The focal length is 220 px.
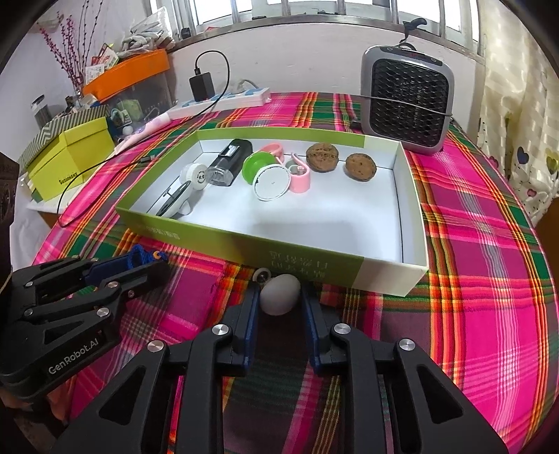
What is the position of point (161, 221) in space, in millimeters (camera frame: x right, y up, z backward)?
(-81, 9, -134)

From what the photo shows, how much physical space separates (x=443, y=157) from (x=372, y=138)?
0.14 m

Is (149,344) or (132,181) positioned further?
(132,181)

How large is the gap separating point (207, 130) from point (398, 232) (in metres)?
0.23

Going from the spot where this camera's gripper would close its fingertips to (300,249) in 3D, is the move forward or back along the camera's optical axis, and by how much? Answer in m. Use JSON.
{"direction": "back", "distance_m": 0.022}

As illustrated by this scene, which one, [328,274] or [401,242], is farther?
[401,242]

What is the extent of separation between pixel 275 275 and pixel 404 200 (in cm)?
11.6

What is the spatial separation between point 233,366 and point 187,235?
96 mm

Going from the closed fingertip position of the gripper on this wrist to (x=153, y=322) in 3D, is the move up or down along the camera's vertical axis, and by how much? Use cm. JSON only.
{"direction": "down", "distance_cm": 2.5}

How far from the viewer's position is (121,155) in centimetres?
33.4

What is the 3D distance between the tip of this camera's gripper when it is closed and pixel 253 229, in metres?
0.06

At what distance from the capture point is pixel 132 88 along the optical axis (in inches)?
14.37

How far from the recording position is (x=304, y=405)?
0.09 m

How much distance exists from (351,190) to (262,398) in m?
0.17

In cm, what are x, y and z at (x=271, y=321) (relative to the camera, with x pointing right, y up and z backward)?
(-0.4, -5.1, -11.8)

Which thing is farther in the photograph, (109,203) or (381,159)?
(109,203)

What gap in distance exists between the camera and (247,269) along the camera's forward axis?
14.2 centimetres

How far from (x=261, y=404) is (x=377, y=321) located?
0.08 m

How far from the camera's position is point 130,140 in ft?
1.15

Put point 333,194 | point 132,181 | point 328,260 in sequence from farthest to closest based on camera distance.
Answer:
point 132,181 > point 333,194 > point 328,260

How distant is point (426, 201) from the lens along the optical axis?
16.5cm

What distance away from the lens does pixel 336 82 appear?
0.44 metres

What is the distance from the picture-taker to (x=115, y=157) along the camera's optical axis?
1.111 ft

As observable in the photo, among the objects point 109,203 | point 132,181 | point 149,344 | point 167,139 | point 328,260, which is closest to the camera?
point 149,344

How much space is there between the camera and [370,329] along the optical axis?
10.7 centimetres

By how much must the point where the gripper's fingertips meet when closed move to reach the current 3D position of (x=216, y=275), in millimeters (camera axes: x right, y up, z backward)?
(-43, 8, -13)

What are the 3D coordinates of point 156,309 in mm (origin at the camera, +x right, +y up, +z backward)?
(-86, -54, -128)
